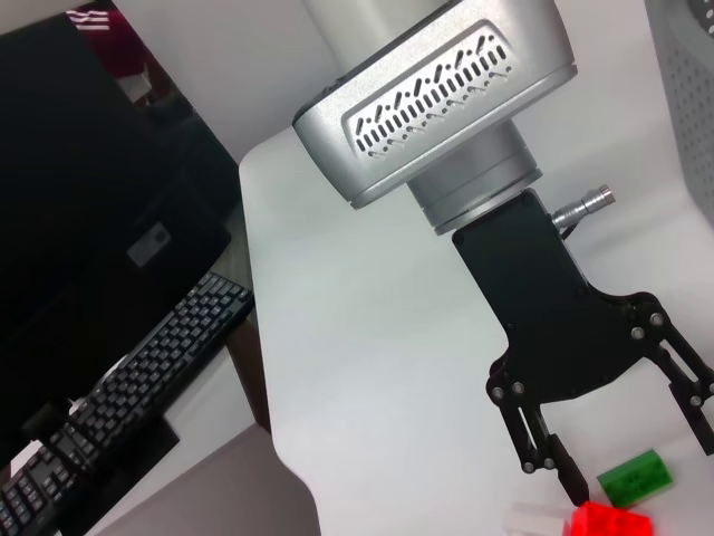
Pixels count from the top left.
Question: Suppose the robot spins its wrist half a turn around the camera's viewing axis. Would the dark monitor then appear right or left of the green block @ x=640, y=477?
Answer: right

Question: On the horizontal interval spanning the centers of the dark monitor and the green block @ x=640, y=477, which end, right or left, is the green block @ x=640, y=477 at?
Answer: right

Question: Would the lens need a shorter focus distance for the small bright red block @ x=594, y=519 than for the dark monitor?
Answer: yes

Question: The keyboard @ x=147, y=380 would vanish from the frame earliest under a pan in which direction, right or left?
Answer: right

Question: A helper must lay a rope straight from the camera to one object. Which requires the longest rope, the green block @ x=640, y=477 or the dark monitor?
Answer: the dark monitor

